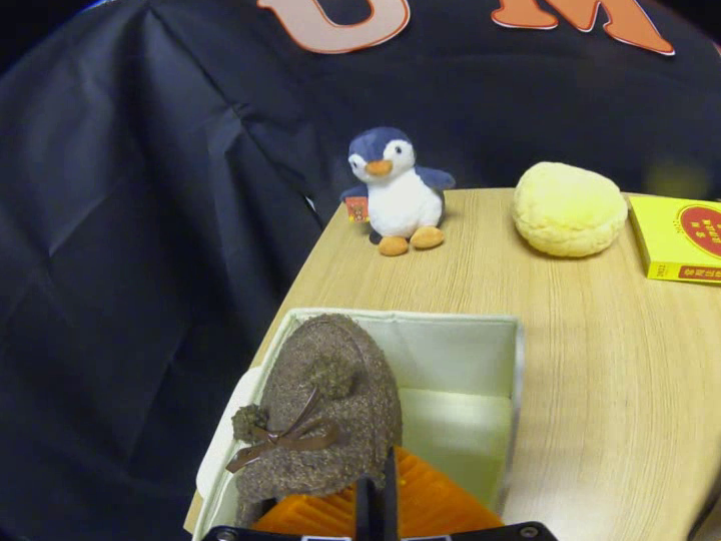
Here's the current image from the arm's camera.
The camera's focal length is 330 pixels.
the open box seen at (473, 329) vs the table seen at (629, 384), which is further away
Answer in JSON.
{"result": "table"}
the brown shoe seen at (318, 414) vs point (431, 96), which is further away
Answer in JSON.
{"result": "point (431, 96)"}
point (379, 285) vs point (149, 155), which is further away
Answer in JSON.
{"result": "point (149, 155)"}
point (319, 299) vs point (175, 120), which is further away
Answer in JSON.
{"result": "point (175, 120)"}
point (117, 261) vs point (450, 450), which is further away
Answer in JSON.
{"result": "point (117, 261)"}
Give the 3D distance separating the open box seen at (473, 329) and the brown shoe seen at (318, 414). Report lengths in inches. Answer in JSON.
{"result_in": 5.4}
